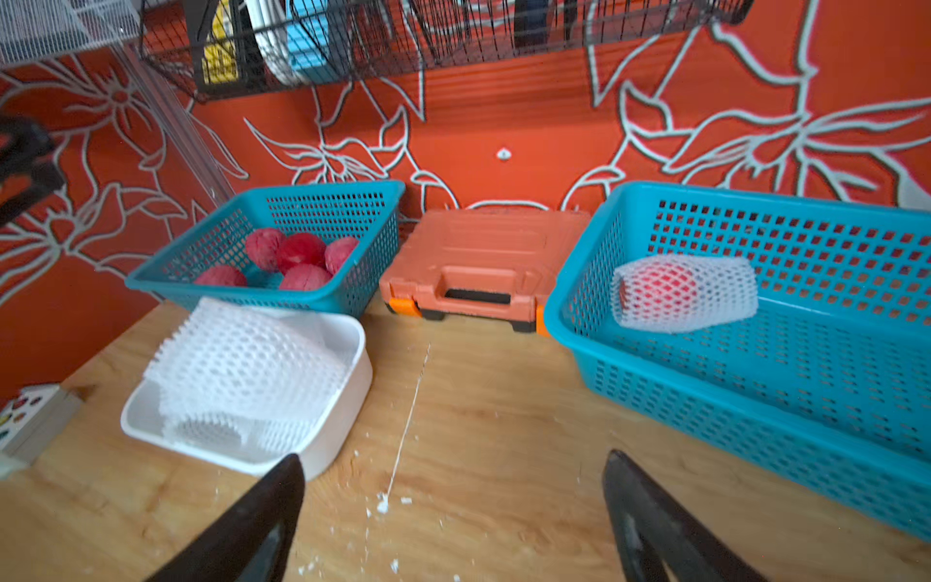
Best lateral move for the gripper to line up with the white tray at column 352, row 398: left.
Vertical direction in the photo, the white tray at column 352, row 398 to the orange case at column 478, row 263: up.
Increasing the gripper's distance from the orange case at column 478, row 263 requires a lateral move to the left.
